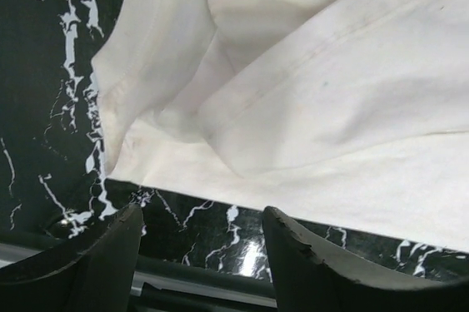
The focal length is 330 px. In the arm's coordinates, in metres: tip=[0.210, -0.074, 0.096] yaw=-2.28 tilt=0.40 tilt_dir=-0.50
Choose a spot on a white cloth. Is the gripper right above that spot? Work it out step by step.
White cloth: pixel (307, 93)
Going straight down, the gripper lands at: (214, 147)
Error right in the picture: about 0.055 m
Error up in the picture: about 0.040 m
Picture right, in the arm's axes = (cos(yaw), sin(yaw)) = (cos(-2.28), sin(-2.28)) = (-0.651, -0.759)
Picture up, in the arm's axes = (-sin(yaw), cos(yaw)) = (0.759, -0.651)
Move = error right * picture right + error up * picture up = 0.055 * (-0.651, -0.759) + 0.040 * (0.759, -0.651) = (-0.005, -0.068) m
Goal = tip + move = (0.210, -0.074) + (-0.005, -0.068) = (0.205, -0.142) m
Length of the move = sqrt((-0.005)^2 + (-0.068)^2) = 0.068 m
Lined up (within 0.02 m)? 0.068 >= 0.02, so no
